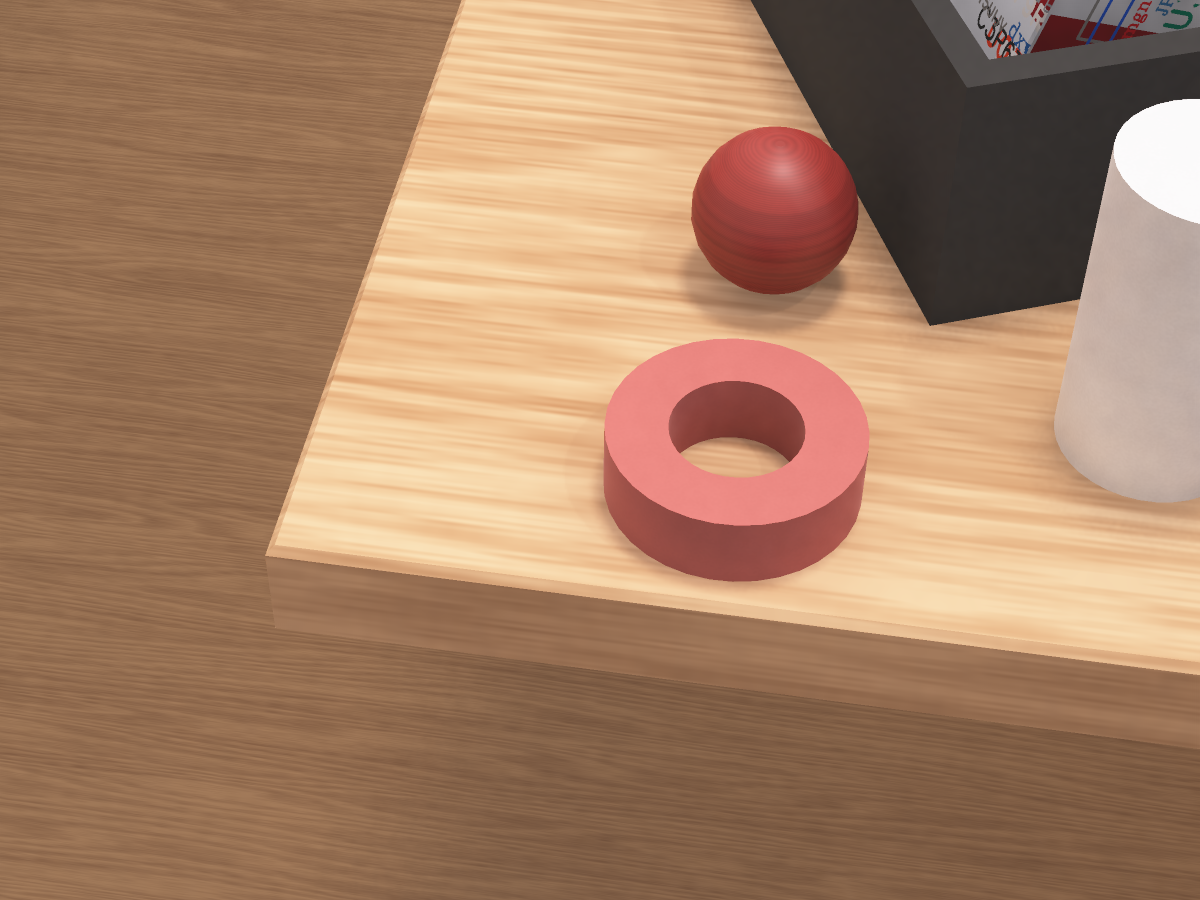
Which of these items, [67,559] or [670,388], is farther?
[67,559]

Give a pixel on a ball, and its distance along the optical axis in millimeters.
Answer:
[774,210], 556 millimeters

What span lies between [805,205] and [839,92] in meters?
0.07

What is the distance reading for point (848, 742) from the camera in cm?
128.2

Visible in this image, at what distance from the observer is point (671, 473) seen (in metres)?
0.51

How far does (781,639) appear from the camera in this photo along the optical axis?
51.5cm

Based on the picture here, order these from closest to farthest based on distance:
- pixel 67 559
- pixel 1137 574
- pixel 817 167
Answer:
1. pixel 1137 574
2. pixel 817 167
3. pixel 67 559

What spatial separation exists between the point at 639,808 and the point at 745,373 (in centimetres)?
74.3

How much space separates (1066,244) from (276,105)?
1.20 metres

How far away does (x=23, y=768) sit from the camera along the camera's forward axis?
1.26 m

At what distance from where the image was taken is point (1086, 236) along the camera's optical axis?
1.873 ft

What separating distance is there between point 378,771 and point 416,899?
88mm

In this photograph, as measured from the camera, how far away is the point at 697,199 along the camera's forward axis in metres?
0.57

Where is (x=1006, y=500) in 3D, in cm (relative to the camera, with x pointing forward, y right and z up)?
(53.6, 9.7, -1.2)

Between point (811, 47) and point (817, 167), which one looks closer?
point (817, 167)

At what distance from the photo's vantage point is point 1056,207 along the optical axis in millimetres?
561

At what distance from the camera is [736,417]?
0.54 meters

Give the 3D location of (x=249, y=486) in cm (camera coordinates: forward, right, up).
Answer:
(141.8, -22.1, -2.3)
